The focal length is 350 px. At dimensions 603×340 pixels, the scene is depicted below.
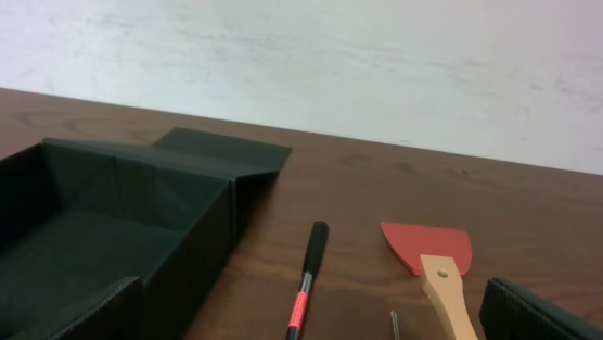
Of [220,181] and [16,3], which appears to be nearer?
[220,181]

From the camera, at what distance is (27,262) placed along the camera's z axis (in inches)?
12.21

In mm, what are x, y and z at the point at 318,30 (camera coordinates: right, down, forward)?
(26, -209, 533)

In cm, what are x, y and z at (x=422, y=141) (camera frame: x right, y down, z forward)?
(20.3, -4.7, 58.4)

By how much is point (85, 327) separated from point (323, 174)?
16.84 inches

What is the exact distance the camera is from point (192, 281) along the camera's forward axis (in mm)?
264

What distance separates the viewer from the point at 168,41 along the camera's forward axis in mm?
586

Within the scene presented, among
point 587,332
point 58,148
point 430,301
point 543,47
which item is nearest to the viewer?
point 587,332

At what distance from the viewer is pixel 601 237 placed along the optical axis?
419 millimetres

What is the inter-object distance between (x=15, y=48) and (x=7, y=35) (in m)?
0.022

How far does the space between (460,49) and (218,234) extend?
43.1 centimetres

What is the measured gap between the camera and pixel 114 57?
61.7 cm

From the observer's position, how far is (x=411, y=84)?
1.780ft

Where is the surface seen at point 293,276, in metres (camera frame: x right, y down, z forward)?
(-0.007, 0.098, 0.324)

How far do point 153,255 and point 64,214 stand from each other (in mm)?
120

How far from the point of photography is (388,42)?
52.1cm

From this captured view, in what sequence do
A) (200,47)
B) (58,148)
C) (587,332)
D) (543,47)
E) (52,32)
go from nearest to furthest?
(587,332) → (58,148) → (543,47) → (200,47) → (52,32)

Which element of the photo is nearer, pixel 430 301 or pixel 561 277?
pixel 430 301

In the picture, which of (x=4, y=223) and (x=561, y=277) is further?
(x=561, y=277)

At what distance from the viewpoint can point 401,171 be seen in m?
0.522

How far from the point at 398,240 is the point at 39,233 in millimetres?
355

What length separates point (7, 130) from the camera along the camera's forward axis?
0.519 metres

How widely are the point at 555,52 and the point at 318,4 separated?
1.128ft
